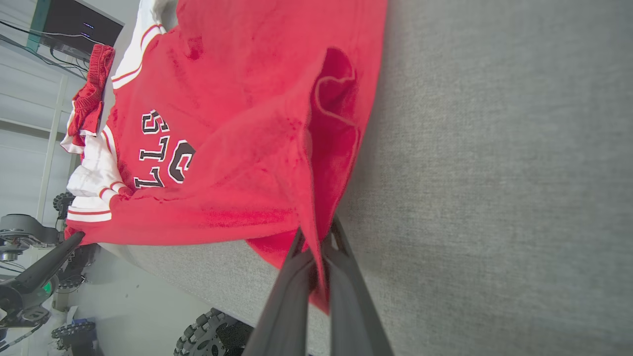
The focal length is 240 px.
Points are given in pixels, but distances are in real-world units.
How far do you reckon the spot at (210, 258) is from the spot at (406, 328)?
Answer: ~14.9 cm.
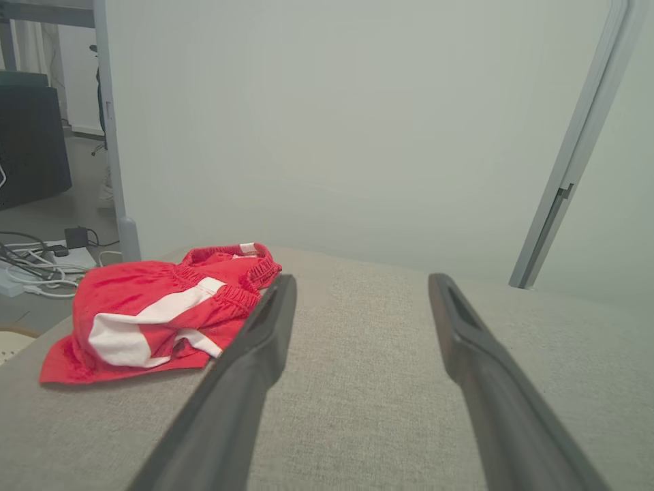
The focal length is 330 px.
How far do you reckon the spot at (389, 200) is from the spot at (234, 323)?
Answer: ~52.2 cm.
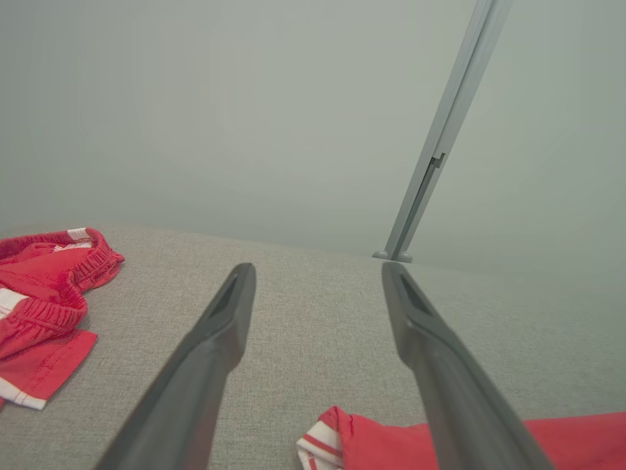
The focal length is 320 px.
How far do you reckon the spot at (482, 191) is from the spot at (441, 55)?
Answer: ~32.4 cm.
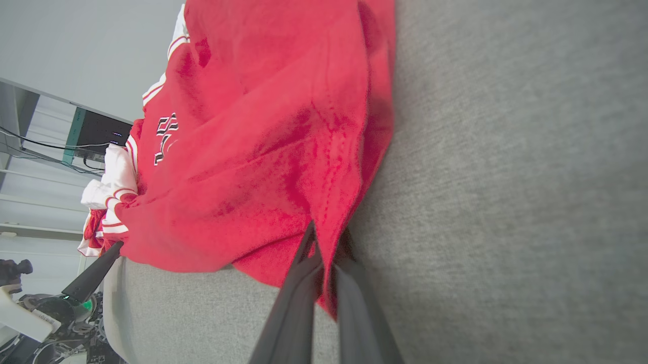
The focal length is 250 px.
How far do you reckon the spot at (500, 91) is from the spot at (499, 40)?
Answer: ~1.7 cm.
